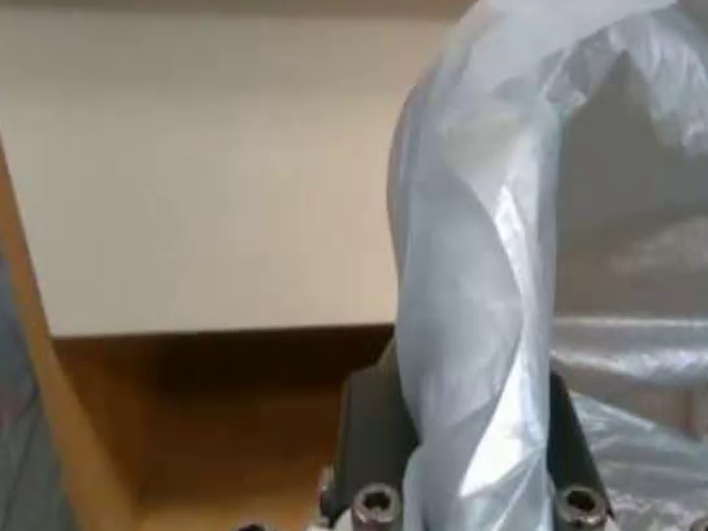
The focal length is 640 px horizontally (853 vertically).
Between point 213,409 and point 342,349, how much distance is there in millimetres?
145

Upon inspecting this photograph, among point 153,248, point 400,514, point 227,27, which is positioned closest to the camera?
point 400,514

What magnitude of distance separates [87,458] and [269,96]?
0.228 meters

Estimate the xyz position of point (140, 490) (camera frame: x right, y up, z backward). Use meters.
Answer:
(-0.179, -0.143, -0.532)

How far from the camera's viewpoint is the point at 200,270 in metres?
0.335

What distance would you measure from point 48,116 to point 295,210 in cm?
11.4

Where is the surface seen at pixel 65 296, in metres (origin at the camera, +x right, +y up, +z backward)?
(-0.148, -0.013, -0.335)

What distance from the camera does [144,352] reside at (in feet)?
1.828

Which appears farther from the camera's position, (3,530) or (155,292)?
(3,530)

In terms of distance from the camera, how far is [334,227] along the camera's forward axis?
33.0 centimetres

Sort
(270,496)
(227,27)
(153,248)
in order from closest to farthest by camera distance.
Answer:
(227,27) → (153,248) → (270,496)

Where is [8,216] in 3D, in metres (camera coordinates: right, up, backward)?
(-0.165, 0.017, -0.315)

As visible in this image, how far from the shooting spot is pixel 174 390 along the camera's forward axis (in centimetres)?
62.6

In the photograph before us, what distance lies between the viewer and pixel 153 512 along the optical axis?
53.3cm

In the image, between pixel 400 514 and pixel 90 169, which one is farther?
pixel 90 169

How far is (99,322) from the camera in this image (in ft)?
1.130

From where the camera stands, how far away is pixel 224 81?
291 mm

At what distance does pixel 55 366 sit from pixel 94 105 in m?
0.128

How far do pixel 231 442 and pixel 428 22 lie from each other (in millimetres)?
393

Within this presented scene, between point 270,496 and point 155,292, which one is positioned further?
point 270,496

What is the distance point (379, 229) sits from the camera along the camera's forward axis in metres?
0.332

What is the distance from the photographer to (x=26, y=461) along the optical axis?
2.160ft

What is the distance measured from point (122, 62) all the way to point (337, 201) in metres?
0.107
